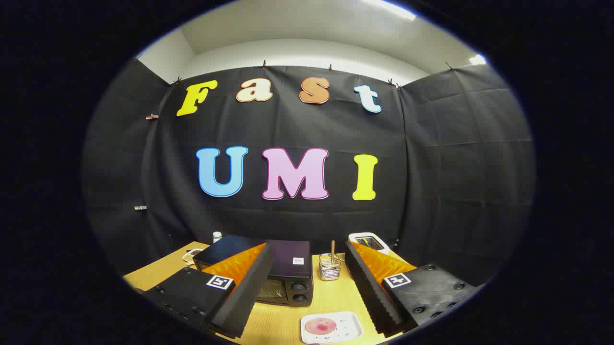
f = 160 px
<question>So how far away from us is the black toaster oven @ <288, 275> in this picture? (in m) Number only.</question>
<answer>0.292</answer>
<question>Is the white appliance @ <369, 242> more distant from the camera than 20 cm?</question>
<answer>Yes</answer>
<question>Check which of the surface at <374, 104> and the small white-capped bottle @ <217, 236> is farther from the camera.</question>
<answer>surface at <374, 104></answer>
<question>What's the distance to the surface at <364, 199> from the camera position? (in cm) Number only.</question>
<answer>91.9</answer>
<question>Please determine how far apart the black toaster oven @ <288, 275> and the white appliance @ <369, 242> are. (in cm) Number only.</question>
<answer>37.6</answer>
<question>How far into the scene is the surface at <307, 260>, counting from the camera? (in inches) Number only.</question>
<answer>14.5</answer>
